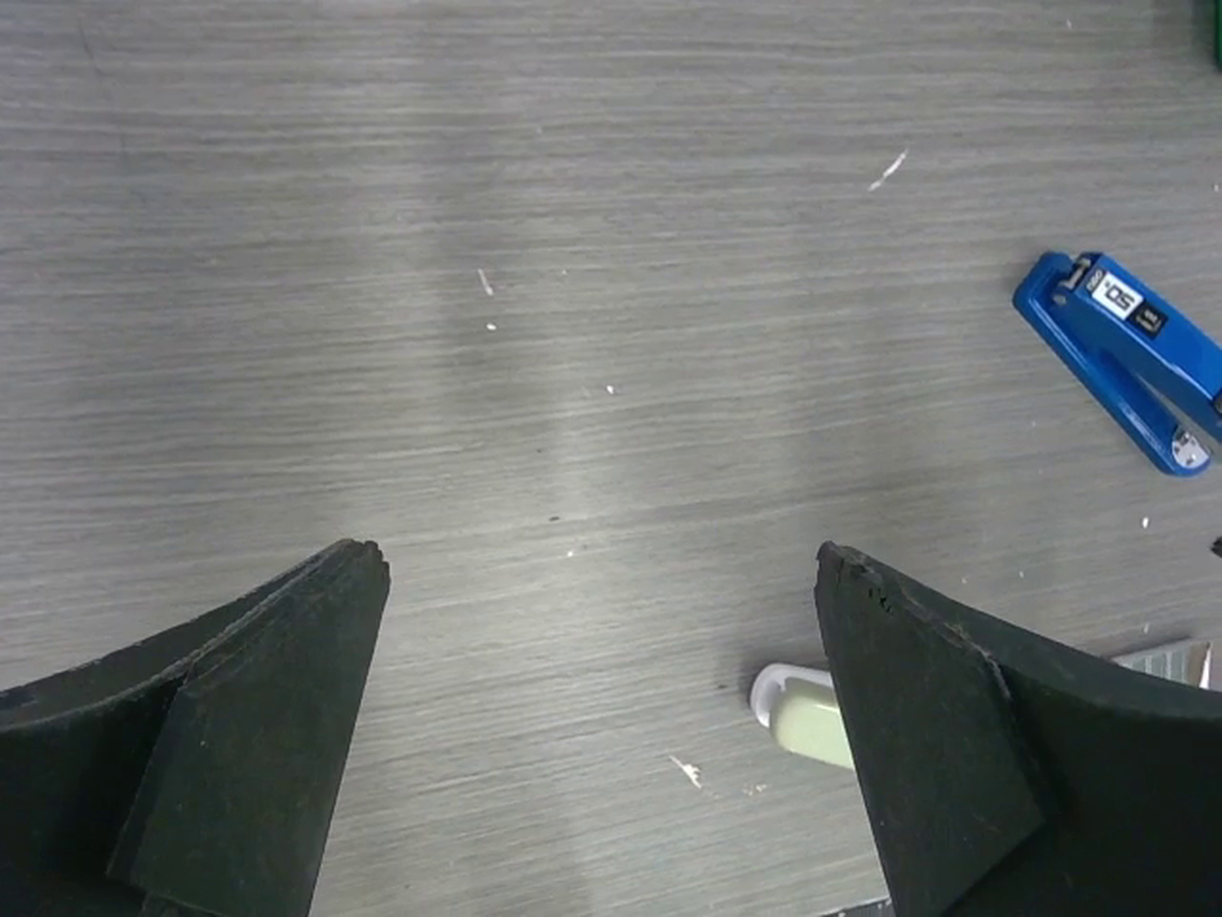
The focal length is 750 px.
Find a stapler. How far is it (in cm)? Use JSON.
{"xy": [1127, 342], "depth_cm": 33.2}
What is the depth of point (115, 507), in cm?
28.1
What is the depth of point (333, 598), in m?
0.122
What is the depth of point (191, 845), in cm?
8.1
